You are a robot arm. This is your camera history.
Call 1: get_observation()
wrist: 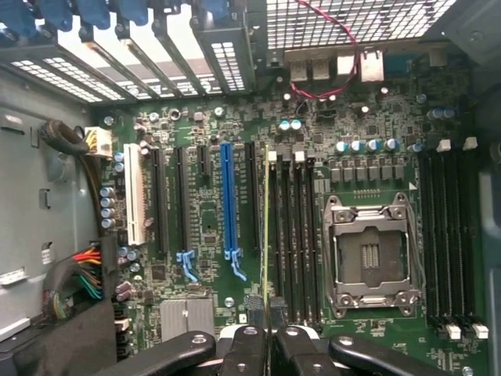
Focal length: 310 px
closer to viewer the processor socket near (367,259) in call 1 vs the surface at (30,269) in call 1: the surface at (30,269) in call 1
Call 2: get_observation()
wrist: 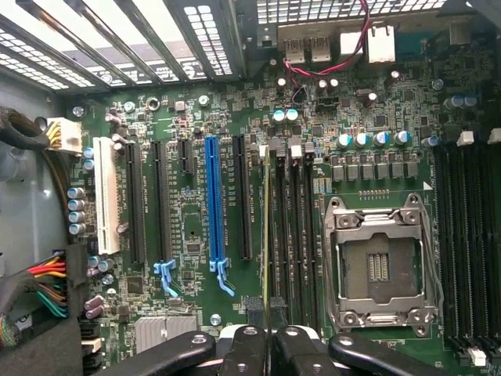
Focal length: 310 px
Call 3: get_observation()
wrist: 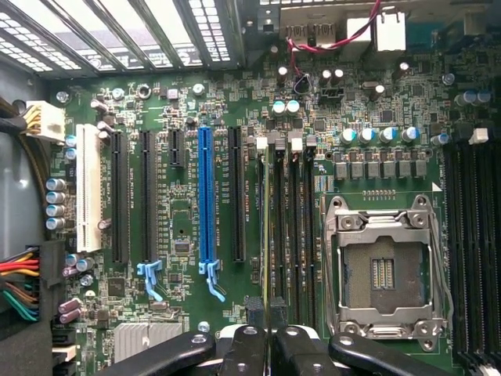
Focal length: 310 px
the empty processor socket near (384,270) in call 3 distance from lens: 20.6 cm
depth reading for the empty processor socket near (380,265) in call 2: 22.5 cm
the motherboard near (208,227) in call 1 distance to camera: 26.7 cm
